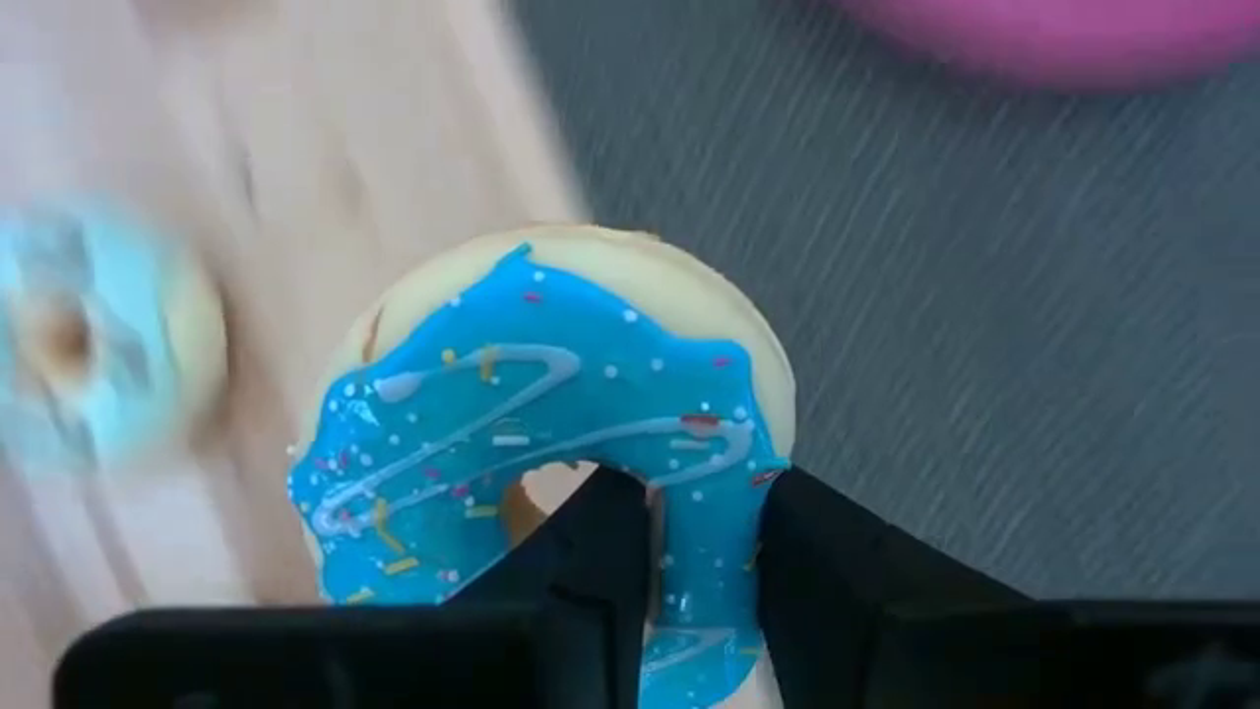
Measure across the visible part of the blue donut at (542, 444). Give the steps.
Actual size ≈ 6.2 cm
Edges: (333, 365), (760, 511)
Size in the image = √((760 − 333)² + (511 − 365)²) = 451 px
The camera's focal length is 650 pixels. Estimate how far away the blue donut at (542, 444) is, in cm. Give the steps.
Distance = focal length × actual size / size in the image = 650 × 6.2 / 451 = 8.9 cm
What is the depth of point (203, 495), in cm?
21.4
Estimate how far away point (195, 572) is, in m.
0.216
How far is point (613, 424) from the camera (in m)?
0.084
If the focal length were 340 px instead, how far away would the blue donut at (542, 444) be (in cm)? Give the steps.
Distance = focal length × actual size / size in the image = 340 × 6.2 / 451 = 4.7 cm
